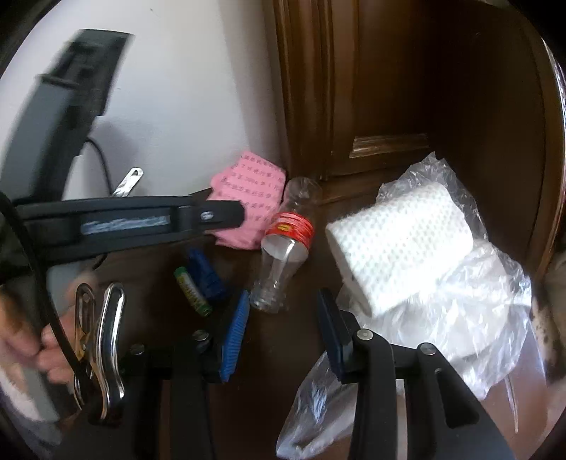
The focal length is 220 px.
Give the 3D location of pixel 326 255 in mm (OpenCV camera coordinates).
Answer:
(31, 13, 151)

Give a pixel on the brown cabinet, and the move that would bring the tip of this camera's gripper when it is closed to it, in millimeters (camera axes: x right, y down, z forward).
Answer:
(389, 88), offset (99, -176, 22)

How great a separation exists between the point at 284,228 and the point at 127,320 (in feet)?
0.482

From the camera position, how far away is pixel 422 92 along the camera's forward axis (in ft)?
0.501

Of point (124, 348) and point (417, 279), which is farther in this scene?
point (124, 348)

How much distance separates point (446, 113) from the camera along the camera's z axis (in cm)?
14.3

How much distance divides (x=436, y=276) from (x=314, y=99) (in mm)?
148

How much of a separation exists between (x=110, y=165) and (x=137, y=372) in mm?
212

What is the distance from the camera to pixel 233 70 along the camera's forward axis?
14.0 centimetres

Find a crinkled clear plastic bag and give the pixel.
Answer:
(495, 283)

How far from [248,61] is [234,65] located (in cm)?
1.3

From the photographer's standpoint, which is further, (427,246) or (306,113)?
(306,113)

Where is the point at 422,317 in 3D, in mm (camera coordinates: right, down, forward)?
(70, 40, 87)

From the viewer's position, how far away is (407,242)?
9.1cm

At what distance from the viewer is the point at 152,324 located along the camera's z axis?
0.132 meters

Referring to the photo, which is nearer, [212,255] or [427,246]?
[427,246]

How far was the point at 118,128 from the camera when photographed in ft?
0.469

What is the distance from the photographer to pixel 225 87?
0.150m

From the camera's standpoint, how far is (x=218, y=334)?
77 mm
